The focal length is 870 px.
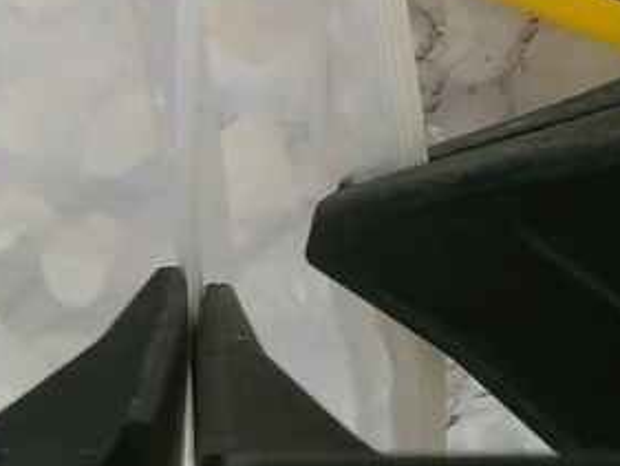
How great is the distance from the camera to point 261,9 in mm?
307

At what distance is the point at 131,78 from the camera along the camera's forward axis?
303 mm

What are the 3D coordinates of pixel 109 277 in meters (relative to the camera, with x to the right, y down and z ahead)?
(-0.073, 0.016, 0.309)

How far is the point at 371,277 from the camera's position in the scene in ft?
0.423

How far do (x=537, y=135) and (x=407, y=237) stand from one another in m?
0.023

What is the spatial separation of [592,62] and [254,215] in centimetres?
13.0

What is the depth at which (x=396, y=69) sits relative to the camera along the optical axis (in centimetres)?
12.4

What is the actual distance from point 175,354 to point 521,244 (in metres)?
0.046

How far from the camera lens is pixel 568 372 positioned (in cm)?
11.6

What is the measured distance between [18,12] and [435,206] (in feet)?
0.775

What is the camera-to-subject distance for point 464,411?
333 millimetres

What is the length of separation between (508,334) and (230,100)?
0.211m

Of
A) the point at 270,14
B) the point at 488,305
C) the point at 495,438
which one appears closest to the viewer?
the point at 488,305

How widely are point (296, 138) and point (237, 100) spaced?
0.084 feet

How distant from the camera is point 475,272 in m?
0.118

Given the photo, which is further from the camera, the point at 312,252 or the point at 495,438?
the point at 495,438

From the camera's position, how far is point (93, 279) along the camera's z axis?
1.017 feet

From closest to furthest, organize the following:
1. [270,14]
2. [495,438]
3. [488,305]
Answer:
[488,305], [270,14], [495,438]

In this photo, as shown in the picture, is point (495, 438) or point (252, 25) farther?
point (495, 438)

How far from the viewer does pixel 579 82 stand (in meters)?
0.310

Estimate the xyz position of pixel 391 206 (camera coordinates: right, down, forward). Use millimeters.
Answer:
(11, -4, 120)

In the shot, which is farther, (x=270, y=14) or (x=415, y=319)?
(x=270, y=14)

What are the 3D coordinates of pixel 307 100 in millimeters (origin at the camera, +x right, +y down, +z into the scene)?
(-1, -48, 313)
